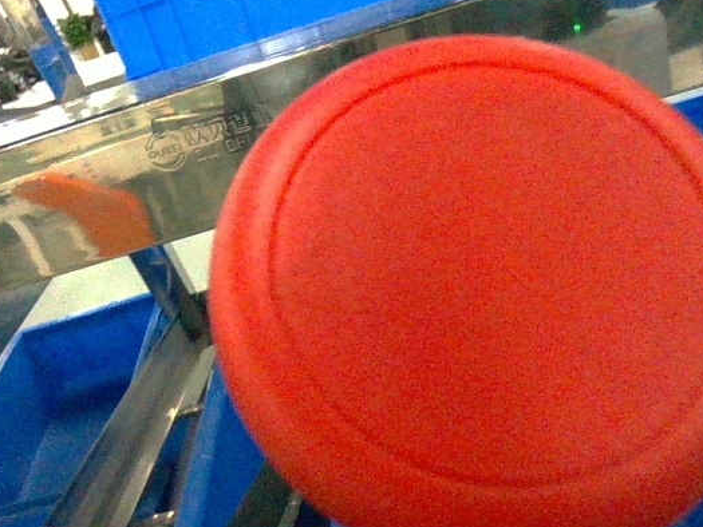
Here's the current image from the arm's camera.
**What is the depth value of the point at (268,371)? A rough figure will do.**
about 0.06 m

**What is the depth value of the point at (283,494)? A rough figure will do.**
about 0.07 m

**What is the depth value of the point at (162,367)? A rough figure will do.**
about 0.90 m

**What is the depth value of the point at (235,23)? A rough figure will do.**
about 0.53 m

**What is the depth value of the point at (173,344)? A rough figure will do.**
about 0.97 m

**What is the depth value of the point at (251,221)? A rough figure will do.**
about 0.07 m

